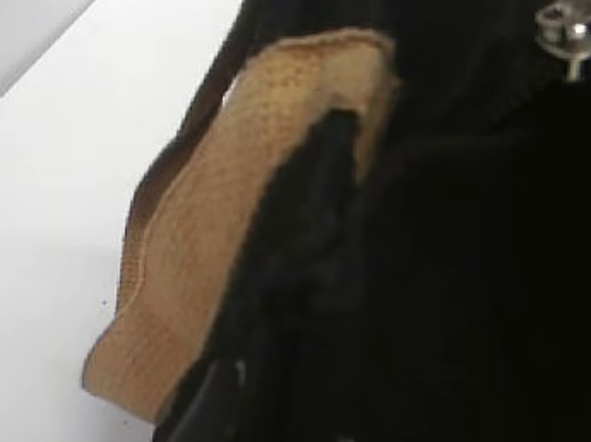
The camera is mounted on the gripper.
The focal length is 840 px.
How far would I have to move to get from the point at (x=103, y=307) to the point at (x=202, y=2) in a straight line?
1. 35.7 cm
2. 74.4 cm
1
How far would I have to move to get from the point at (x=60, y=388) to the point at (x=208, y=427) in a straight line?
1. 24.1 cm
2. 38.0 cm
1
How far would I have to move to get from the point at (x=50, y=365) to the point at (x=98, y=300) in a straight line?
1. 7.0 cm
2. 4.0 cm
2
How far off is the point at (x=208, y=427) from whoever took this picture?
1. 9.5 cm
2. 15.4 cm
1
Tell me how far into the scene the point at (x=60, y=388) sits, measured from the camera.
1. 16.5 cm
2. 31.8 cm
2
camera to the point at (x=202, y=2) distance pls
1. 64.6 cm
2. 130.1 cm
1
